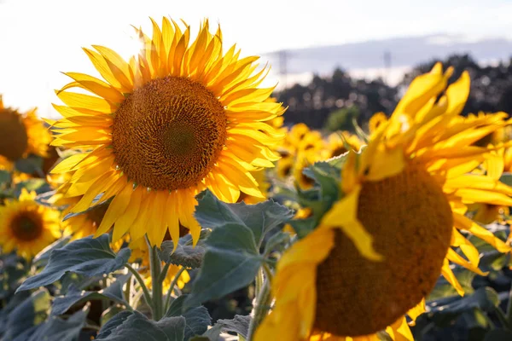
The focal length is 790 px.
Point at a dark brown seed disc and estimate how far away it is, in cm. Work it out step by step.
Position in the image: (404, 252)
Edge pixels: (335, 334), (433, 179)
Span in the image = √((433 - 335)² + (334 - 179)²) = 183 px
True span ≈ 15.1 cm
Distance = focal length × true span / span in the image = 790 × 15.1 / 183 = 65.2 cm
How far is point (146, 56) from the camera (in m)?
0.899
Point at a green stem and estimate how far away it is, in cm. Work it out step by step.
Position in the image: (155, 281)
Edge pixels: (146, 235), (158, 320)
Span in the image = √((158 - 146)² + (320 - 235)²) = 86 px
True span ≈ 10.2 cm
Distance = focal length × true span / span in the image = 790 × 10.2 / 86 = 93.7 cm
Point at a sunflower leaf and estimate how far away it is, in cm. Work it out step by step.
Position in the image: (79, 261)
Edge pixels: (18, 288), (128, 248)
Span in the image = √((128 - 18)² + (288 - 248)²) = 117 px
True span ≈ 13.2 cm
Distance = focal length × true span / span in the image = 790 × 13.2 / 117 = 89.1 cm
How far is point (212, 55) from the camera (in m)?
0.923
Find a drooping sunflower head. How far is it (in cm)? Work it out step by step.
Position in the image: (165, 130)
Edge pixels: (66, 193), (266, 71)
Span in the image = √((266 - 66)² + (193 - 71)²) = 234 px
True span ≈ 27.4 cm
Distance = focal length × true span / span in the image = 790 × 27.4 / 234 = 92.5 cm
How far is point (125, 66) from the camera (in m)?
0.901
